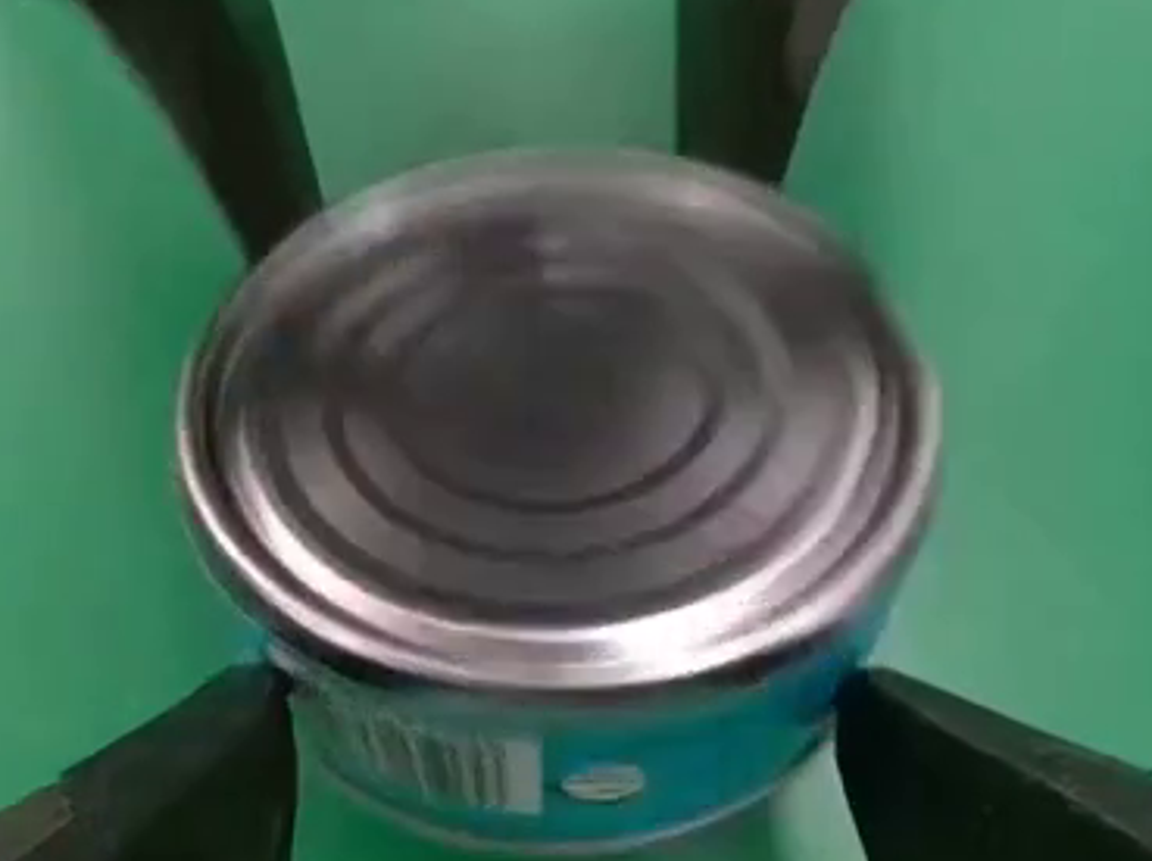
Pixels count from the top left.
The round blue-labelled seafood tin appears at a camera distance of 3.9in.
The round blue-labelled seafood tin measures 2.7in across.
